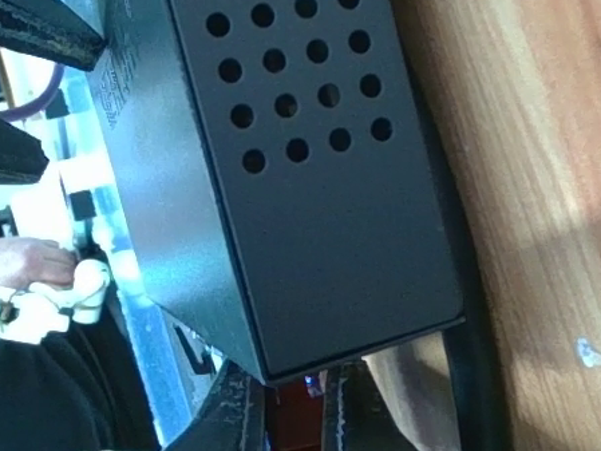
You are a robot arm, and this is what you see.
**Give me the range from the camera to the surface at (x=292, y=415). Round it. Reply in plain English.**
That's 11 cm.

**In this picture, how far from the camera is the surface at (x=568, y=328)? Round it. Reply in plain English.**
It's about 9 cm away.

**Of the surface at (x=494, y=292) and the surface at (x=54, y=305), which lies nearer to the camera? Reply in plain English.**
The nearer one is the surface at (x=494, y=292).

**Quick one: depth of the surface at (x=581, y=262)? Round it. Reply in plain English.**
Depth: 9 cm.

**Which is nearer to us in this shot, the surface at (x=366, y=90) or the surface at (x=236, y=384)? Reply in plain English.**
Going with the surface at (x=366, y=90).

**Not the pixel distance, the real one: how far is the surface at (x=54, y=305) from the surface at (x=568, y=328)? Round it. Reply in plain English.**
Somewhere around 94 cm.

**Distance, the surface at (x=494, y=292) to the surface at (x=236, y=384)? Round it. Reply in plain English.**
I get 4 cm.

